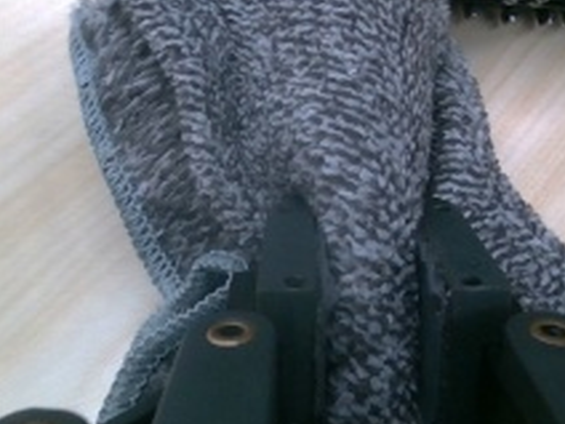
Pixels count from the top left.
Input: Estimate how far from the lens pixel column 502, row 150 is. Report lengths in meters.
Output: I'd say 0.154 meters.
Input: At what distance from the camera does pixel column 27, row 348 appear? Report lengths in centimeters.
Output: That's 13.6 centimeters.
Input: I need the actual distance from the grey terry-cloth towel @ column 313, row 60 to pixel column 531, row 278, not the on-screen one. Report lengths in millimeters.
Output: It comes to 48 millimeters.
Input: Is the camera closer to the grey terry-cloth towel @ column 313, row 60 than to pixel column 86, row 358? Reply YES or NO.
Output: YES
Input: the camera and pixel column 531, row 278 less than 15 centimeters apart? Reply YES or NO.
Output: YES
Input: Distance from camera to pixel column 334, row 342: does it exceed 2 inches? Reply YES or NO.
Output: YES
